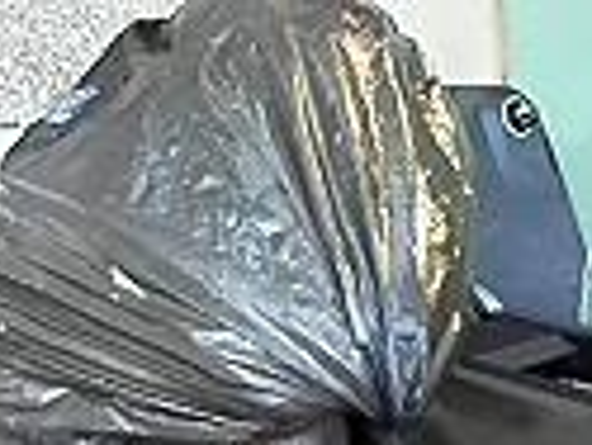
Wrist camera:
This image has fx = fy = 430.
From the viewpoint of this photo, the trash bag seen at column 239, row 215 is 5.4 inches away.
From the viewpoint of this photo, point column 343, row 158 is 5.5 inches away.
From the viewpoint of this photo, point column 163, row 314 is 5.2 inches away.
